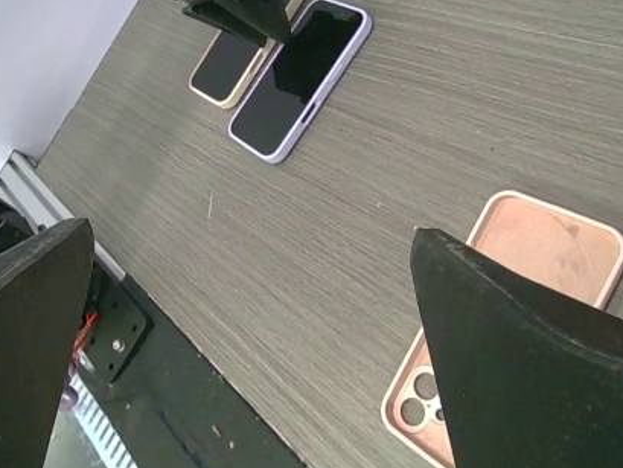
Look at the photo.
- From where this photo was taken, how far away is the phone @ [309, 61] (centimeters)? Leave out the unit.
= 51
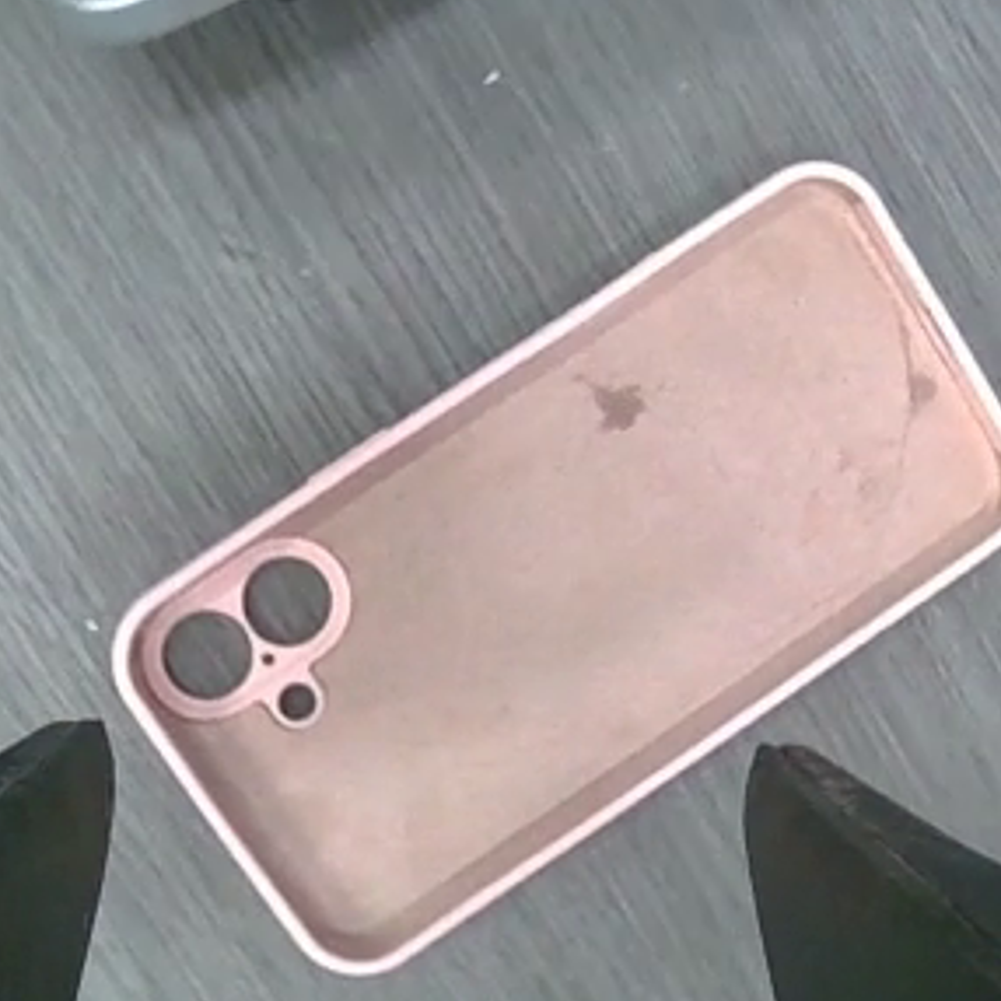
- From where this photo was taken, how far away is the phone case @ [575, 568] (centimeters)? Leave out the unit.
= 26
